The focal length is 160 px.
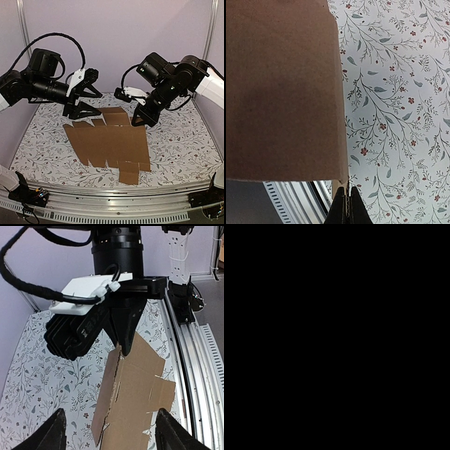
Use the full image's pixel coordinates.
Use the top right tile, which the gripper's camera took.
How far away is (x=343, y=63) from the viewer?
15.35 inches

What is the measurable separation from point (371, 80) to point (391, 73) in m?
0.055

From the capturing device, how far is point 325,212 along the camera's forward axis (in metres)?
0.358

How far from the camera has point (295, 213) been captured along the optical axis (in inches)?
14.35

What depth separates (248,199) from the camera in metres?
0.383

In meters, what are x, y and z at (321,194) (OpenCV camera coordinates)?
(-0.042, 0.208, 0.365)

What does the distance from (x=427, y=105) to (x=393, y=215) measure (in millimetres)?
301

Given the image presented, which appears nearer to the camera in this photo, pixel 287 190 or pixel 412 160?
pixel 412 160

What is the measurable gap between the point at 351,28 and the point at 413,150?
36.0 cm

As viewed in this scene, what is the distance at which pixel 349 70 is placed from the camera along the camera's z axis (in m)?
0.386

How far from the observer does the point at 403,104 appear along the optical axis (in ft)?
1.194

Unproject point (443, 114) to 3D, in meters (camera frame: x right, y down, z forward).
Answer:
(0.271, 0.008, 0.349)

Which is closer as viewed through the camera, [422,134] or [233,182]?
[422,134]

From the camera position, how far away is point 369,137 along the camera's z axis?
0.366 m

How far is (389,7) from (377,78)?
0.792ft

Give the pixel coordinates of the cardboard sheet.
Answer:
(270,88)

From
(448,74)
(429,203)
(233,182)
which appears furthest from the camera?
(233,182)

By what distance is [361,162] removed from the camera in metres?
0.362
